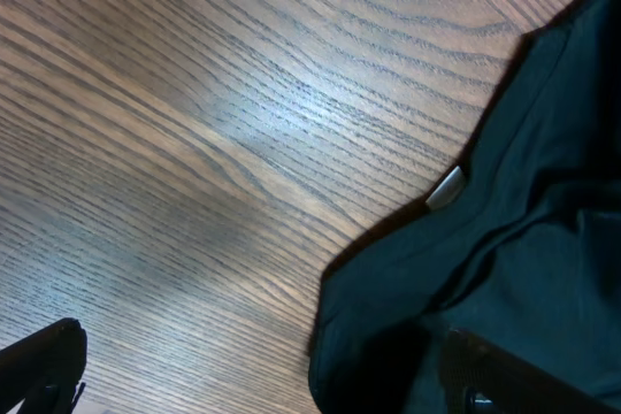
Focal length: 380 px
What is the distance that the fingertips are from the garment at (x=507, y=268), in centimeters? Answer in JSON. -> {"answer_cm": 19.6}
